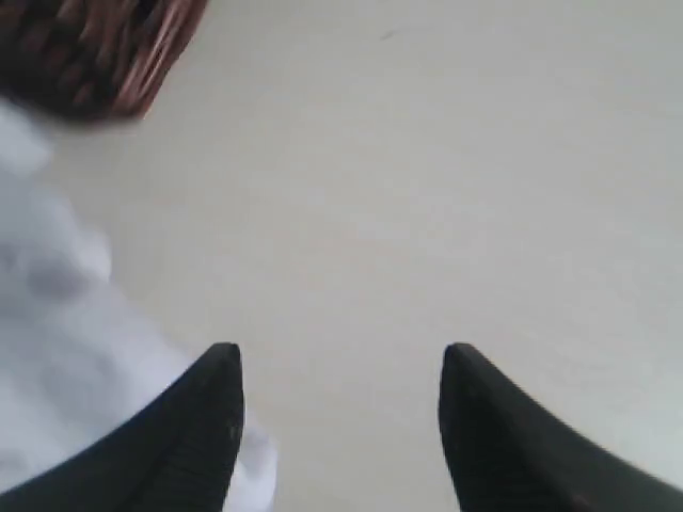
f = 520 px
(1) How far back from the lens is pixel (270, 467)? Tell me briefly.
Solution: The distance from the camera to pixel (270, 467) is 228 millimeters.
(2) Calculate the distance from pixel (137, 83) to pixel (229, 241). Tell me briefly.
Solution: The estimated distance from pixel (229, 241) to pixel (137, 83) is 79 millimeters.
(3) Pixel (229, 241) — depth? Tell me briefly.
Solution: Looking through the camera, pixel (229, 241) is about 245 millimeters away.
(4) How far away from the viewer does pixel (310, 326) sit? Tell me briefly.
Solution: From the lens, pixel (310, 326) is about 240 millimeters away.
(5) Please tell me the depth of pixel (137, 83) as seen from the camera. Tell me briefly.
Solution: In camera coordinates, pixel (137, 83) has a depth of 226 millimeters.
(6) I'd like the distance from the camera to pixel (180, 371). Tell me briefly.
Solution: From where the picture was taken, pixel (180, 371) is about 231 millimeters away.
